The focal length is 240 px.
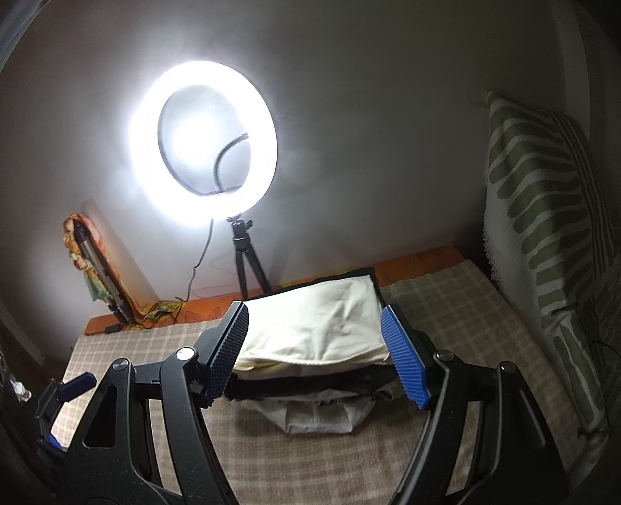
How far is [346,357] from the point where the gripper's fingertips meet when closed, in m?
0.183

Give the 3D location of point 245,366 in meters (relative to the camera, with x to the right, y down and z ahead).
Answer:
(-0.087, 0.155, 0.268)

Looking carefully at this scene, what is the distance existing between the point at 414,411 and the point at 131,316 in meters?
0.663

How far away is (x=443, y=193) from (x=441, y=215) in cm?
5.9

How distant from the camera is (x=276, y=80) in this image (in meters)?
0.322

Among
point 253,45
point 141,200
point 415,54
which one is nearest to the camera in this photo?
point 253,45

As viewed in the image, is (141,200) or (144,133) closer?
(144,133)

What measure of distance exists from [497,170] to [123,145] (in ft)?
2.548

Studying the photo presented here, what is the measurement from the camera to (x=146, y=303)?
52.7 cm

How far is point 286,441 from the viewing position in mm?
255

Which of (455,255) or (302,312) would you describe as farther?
(455,255)

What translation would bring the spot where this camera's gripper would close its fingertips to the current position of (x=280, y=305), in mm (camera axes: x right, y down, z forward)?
(-53, 59, 233)

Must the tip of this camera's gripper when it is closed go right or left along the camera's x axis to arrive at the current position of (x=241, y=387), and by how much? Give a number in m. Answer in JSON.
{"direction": "left", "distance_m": 0.098}

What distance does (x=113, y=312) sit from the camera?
1.514 ft

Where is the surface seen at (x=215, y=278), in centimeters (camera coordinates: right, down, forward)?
(-22.7, 7.9, 51.7)

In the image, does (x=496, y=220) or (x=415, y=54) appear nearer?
(x=415, y=54)

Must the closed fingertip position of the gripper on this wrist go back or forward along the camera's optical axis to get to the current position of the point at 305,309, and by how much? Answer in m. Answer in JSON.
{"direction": "forward", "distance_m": 0.216}

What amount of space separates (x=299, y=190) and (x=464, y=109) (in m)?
0.405

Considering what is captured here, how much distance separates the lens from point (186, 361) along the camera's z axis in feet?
0.212

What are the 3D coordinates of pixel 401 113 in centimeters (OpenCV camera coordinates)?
(16.5, -24.6, 37.7)

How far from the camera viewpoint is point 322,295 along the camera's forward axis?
0.357m

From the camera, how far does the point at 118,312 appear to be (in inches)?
18.46

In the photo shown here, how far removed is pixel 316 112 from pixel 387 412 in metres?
0.488

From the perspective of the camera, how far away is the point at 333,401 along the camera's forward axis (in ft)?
0.906

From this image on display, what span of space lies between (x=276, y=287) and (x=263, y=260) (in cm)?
7.9

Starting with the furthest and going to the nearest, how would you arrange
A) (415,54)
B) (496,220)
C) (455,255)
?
(455,255) > (496,220) > (415,54)

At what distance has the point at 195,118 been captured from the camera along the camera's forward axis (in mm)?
311
